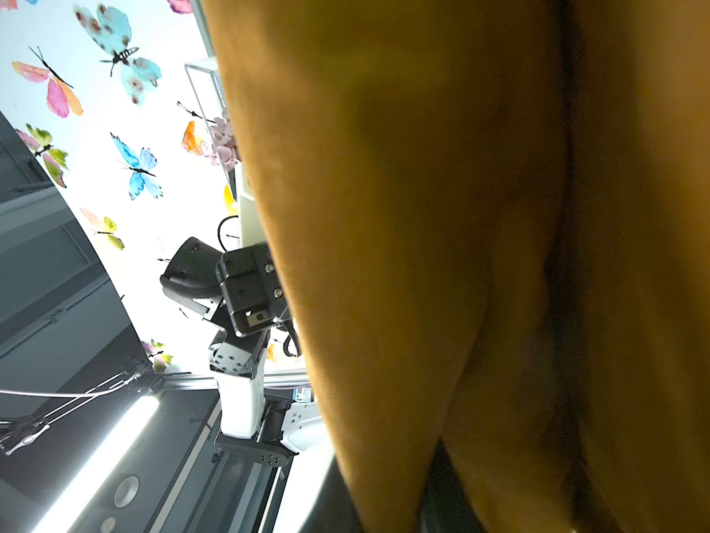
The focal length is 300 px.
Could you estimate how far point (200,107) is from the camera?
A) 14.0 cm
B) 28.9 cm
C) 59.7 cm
C)

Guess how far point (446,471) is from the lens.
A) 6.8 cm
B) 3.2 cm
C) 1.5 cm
A)

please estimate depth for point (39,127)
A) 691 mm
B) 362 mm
A)

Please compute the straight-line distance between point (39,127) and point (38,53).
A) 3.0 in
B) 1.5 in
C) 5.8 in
C)

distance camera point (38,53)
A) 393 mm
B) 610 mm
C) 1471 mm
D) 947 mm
B)

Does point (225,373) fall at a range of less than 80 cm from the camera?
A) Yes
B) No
A)

